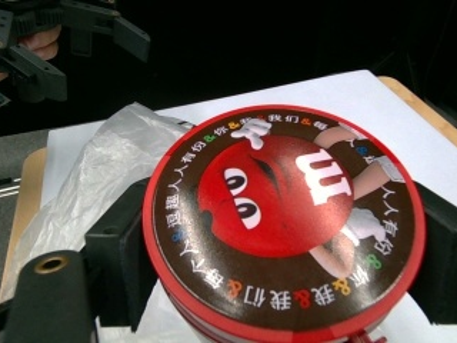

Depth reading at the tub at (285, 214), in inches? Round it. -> 2 in
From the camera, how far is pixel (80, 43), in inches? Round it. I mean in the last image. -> 13 in
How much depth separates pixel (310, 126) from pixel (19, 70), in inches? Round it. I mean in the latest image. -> 7 in
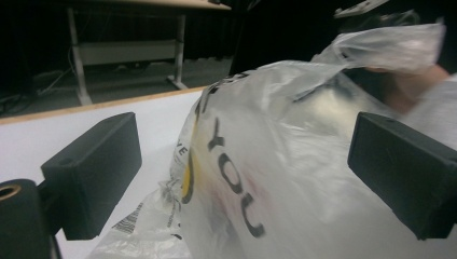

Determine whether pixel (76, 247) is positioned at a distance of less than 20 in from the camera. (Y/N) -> Y
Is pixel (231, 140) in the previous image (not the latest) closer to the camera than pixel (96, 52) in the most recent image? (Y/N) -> Y
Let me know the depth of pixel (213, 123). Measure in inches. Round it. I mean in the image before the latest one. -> 3 in
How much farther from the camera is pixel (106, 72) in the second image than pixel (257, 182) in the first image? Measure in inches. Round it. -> 76 in
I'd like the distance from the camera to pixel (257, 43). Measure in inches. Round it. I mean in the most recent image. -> 59 in
